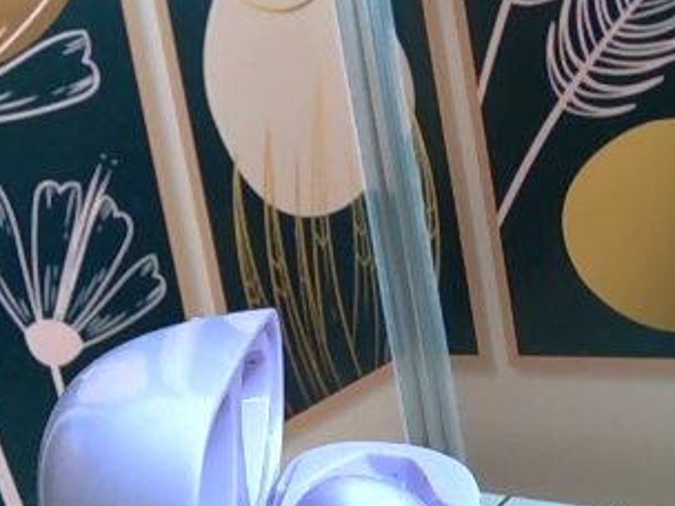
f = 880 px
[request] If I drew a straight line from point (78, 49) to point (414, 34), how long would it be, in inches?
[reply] 13.5 inches.
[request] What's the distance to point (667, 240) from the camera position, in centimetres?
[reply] 73.1 centimetres.
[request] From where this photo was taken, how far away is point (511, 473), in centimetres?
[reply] 86.8 centimetres.
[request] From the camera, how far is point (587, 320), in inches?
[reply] 31.1 inches.
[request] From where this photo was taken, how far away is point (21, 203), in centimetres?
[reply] 56.8 centimetres.
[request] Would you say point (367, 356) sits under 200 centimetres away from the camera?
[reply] Yep.
